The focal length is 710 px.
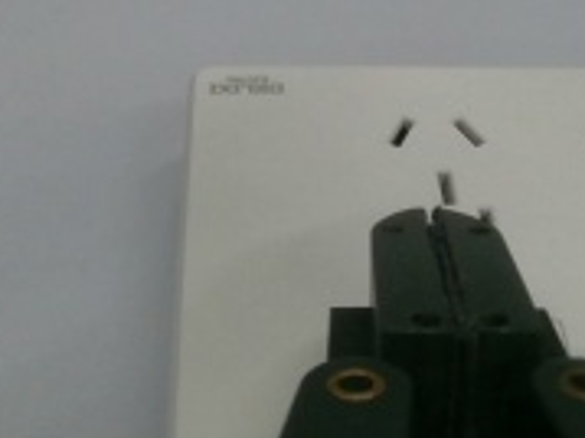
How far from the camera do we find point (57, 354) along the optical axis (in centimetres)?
14.0

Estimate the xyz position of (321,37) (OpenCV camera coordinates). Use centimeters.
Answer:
(0.9, -5.0, 19.7)

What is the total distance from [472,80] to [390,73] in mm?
18

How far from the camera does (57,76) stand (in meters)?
0.18

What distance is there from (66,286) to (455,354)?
0.10 metres

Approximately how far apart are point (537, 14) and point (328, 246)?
0.12 meters

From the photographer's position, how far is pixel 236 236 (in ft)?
0.42

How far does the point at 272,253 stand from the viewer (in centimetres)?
12.5

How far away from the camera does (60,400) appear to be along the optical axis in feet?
0.44

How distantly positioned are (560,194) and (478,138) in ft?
0.07

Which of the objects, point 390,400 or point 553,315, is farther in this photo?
point 553,315

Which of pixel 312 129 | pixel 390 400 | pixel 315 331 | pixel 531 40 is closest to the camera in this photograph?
pixel 390 400

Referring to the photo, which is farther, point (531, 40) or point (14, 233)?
point (531, 40)

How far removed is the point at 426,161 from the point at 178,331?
0.06 metres

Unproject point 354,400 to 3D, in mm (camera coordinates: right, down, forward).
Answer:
(6, 18, 70)

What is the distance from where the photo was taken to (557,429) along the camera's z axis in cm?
6.5

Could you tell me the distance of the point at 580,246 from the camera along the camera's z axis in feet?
0.41

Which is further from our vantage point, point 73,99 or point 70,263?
point 73,99

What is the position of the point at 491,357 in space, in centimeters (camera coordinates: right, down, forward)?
(2.2, 1.6, 7.7)

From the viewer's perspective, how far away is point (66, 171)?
16.7cm

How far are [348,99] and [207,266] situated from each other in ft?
0.16

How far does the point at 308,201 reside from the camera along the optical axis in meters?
0.13

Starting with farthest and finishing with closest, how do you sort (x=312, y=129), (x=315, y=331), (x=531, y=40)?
(x=531, y=40)
(x=312, y=129)
(x=315, y=331)
